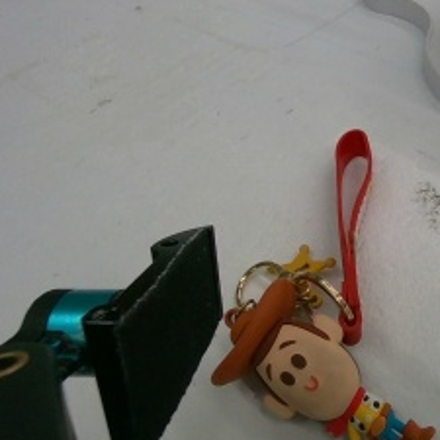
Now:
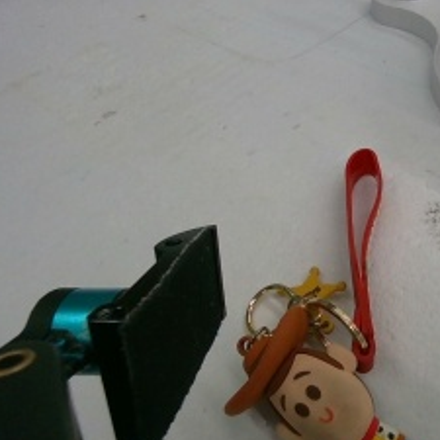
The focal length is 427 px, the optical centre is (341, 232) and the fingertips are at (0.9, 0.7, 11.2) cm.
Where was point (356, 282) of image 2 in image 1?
[345, 256]
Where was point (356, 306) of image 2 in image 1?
[344, 279]
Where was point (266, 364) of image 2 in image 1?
[252, 333]
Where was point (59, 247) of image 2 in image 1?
[54, 231]
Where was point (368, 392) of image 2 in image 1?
[354, 361]
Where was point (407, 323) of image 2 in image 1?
[396, 298]
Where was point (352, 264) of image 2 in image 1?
[341, 240]
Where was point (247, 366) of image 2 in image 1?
[233, 336]
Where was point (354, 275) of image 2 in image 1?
[342, 249]
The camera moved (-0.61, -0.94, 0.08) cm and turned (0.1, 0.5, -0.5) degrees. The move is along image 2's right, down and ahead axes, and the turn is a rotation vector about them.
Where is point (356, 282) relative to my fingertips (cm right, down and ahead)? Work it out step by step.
Same point in image 1: (345, 256)
Lens distortion: small
Without the rotation = (345, 256) rotated by (-0.1, -0.5, 0.5) degrees = (341, 257)
Shift in y = 257 - 282 = -25 px
Pixels from centre = 257 - 232 = 25 px
Depth = (focal length × move down - pixels from centre × move ahead) / shift = (427 × (-0.94) - 25 × 0.08) / (-25) = (-401.38 - 2) / (-25) = -403.38 / (-25) = 16.1 cm
Right of the camera = (x - centre x) × depth / focal length = (356 - 341) × 16.1 / 427 = 0.6 cm
Down from the camera = (y - centre y) × depth / focal length = (282 - 232) × 16.1 / 427 = 1.9 cm
From the fingertips = (right, down, depth) - fingertips = (0.6, 1.9, 16.1) - (0.9, 0.7, 11.2) = (-0.3, 1.2, 4.9) cm
Between the fingers? no
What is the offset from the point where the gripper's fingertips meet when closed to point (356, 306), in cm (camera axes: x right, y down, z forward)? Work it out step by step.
Same point in image 1: (344, 279)
Lens distortion: small
Without the rotation = (344, 279) rotated by (-0.1, -0.5, 0.5) degrees = (340, 280)
Shift in y = 280 - 306 = -26 px
Pixels from centre = 280 - 232 = 48 px
Depth = (focal length × move down - pixels from centre × move ahead) / shift = (427 × (-0.94) - 48 × 0.08) / (-26) = (-401.38 - 3.84) / (-26) = -405.22 / (-26) = 15.6 cm
Right of the camera = (x - centre x) × depth / focal length = (356 - 341) × 15.6 / 427 = 0.5 cm
Down from the camera = (y - centre y) × depth / focal length = (306 - 232) × 15.6 / 427 = 2.7 cm
From the fingertips = (right, down, depth) - fingertips = (0.5, 2.7, 15.6) - (0.9, 0.7, 11.2) = (-0.4, 2.0, 4.4) cm
Between the fingers? no
